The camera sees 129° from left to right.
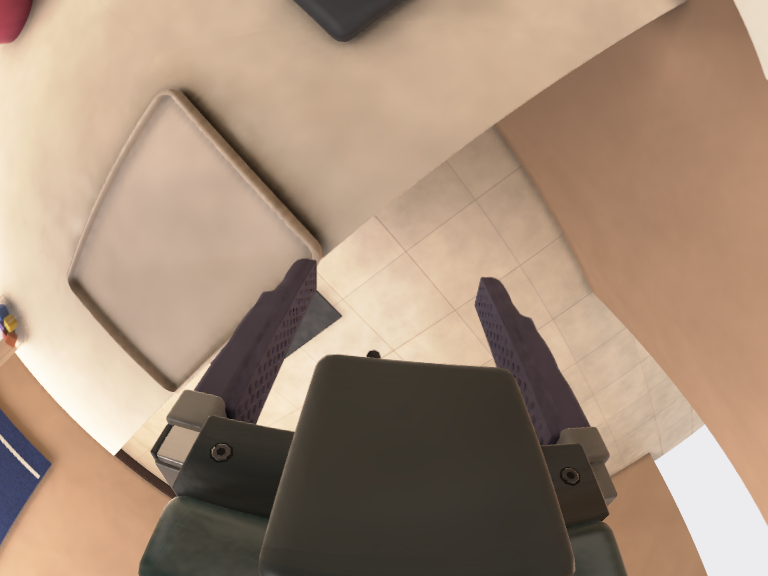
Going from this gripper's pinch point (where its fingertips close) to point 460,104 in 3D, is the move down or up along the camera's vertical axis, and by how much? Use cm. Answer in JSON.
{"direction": "up", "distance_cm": 10.2}

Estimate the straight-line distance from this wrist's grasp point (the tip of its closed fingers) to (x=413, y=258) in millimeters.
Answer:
1026

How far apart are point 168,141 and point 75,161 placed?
0.375ft

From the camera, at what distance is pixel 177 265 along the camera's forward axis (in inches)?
8.70

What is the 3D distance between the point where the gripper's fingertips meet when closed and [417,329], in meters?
1.164

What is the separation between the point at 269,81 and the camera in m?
0.169

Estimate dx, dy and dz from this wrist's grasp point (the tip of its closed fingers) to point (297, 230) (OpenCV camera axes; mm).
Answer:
(-58, -32, 28)

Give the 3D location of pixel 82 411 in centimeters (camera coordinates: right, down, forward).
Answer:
(-44.4, 18.2, 33.8)

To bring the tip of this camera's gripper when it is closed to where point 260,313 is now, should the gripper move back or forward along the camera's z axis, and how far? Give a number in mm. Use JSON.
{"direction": "back", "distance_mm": 54}

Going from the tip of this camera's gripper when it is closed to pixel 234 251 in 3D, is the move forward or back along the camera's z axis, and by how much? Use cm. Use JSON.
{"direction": "forward", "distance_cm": 4.6}

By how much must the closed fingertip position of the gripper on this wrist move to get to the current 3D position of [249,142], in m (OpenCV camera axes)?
(-0.090, -0.087, 0.017)

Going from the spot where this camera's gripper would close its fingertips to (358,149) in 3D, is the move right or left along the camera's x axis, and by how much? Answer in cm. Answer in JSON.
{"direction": "left", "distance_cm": 2.2}

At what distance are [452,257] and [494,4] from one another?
105.1 centimetres

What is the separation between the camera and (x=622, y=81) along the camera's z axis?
10.78 inches

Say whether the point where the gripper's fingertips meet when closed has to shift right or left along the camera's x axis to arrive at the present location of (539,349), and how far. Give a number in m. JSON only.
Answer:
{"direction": "right", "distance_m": 0.048}

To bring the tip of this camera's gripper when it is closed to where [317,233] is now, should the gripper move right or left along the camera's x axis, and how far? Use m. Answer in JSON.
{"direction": "left", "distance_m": 0.049}

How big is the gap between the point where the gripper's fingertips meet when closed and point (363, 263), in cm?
104.0

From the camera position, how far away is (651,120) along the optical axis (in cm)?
27.3

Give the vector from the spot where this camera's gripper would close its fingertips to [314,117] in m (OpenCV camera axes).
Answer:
(-0.047, -0.097, 0.010)

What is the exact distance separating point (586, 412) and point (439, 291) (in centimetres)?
113.0
